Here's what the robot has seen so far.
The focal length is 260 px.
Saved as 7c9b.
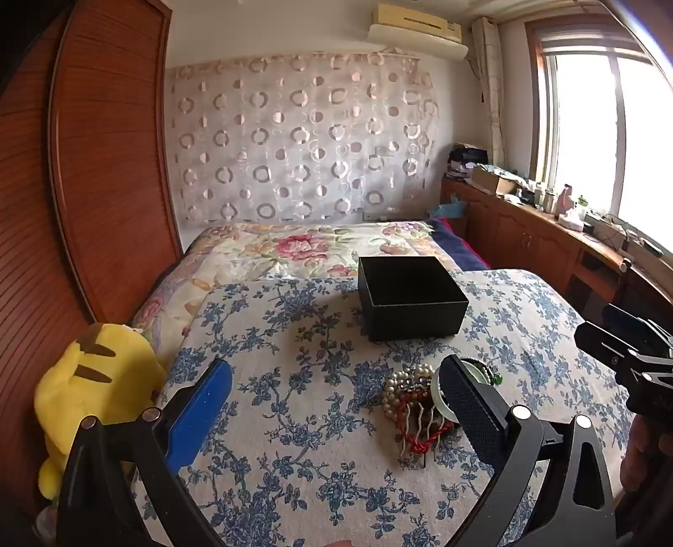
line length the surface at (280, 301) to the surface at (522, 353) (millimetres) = 369
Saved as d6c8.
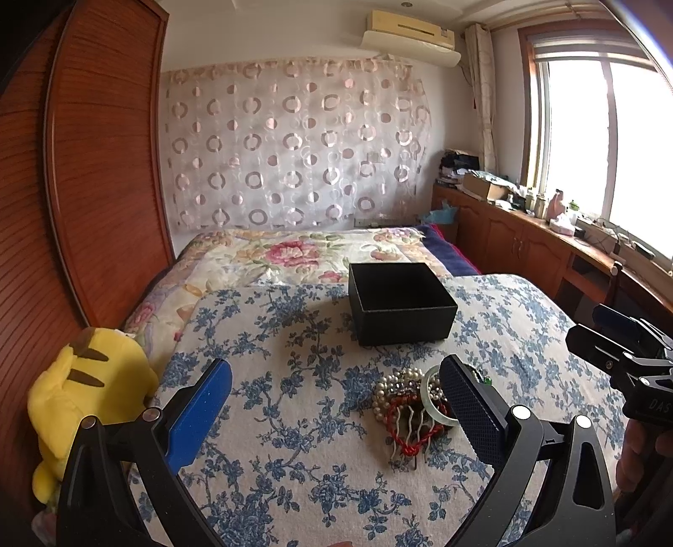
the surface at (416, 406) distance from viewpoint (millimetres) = 235
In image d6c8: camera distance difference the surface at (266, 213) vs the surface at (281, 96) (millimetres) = 468
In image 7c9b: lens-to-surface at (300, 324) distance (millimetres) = 349
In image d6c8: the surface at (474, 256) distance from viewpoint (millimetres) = 1770
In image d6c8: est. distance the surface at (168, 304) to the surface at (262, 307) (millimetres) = 559
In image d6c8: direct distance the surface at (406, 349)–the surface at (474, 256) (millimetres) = 1769
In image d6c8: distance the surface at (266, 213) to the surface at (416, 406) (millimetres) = 2104
